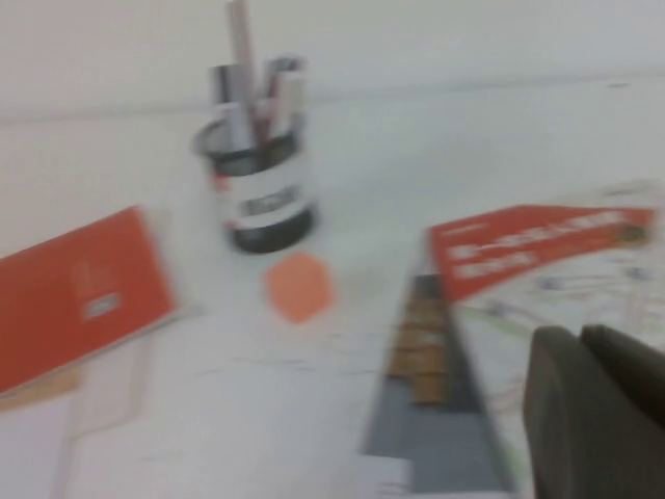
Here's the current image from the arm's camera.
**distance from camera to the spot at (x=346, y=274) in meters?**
0.490 meters

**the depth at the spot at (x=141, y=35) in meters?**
0.851 meters

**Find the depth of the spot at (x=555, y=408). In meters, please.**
0.098 meters

